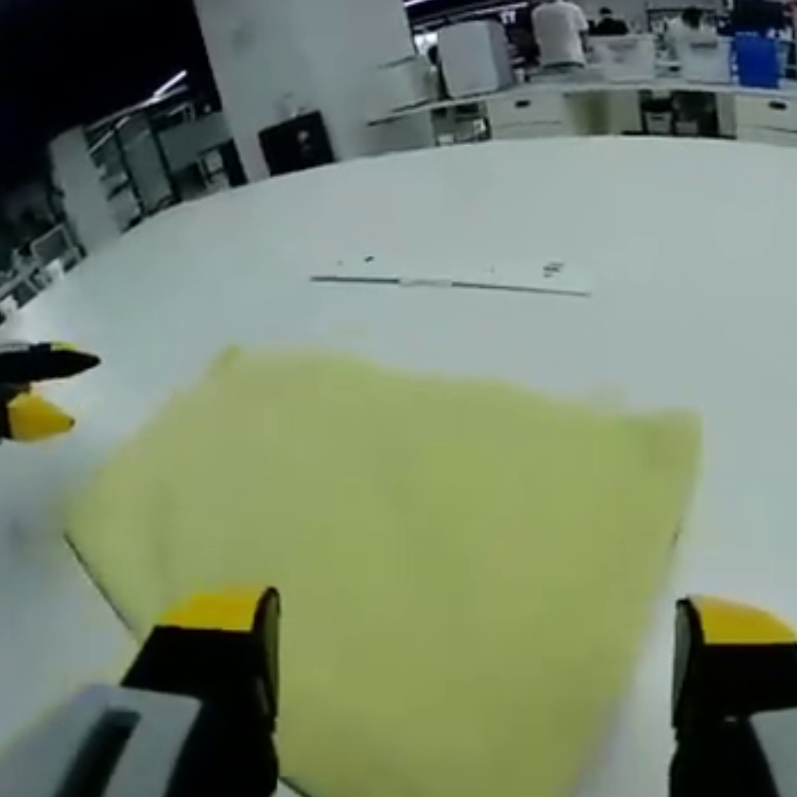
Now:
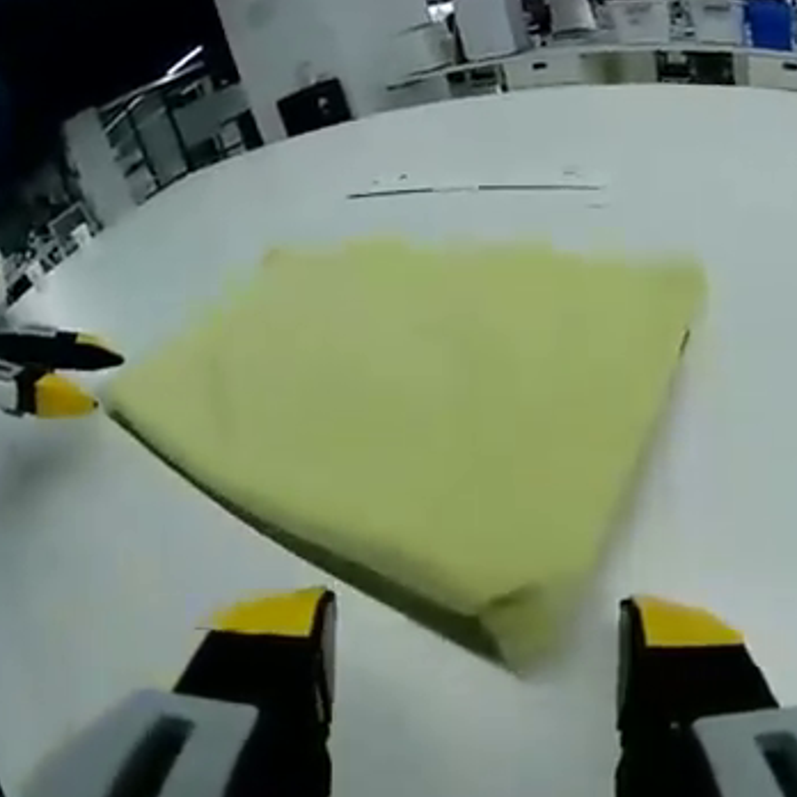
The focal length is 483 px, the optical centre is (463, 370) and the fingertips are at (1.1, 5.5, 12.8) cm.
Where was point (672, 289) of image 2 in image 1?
[665, 461]
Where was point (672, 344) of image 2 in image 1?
[664, 539]
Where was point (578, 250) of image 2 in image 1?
[556, 395]
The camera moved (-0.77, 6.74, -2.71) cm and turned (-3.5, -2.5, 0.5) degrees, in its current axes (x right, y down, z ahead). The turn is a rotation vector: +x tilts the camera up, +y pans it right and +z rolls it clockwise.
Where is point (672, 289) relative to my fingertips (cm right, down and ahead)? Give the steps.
In image 1: (665, 461)
Lens distortion: too large to triangulate
Depth by eye: about 22.6 cm
Right of the camera: about 10.5 cm
Down from the camera: about -4.1 cm
Offset = (right, down, depth) - fingertips = (10.5, -4.1, 22.6) - (1.1, 5.5, 12.8) = (9.4, -9.6, 9.8) cm
Between the fingers? no
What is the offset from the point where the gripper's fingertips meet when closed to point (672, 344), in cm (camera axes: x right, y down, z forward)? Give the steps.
In image 1: (664, 539)
Lens distortion: too large to triangulate
Depth by eye: about 19.4 cm
Right of the camera: about 9.0 cm
Down from the camera: about -1.1 cm
Offset = (right, down, depth) - fingertips = (9.0, -1.1, 19.4) - (1.1, 5.5, 12.8) = (7.9, -6.6, 6.6) cm
Between the fingers? no
